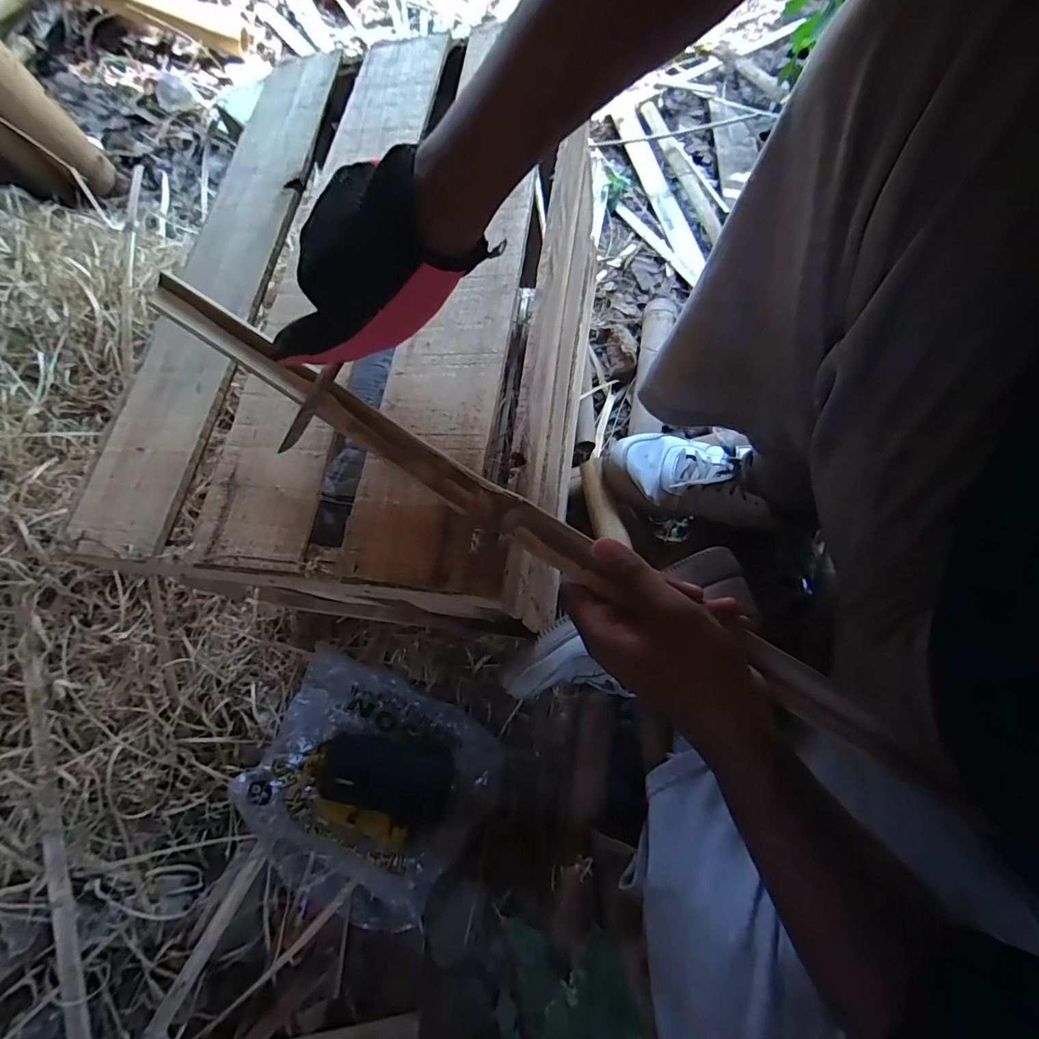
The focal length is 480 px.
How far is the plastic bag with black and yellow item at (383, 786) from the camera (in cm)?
59.9
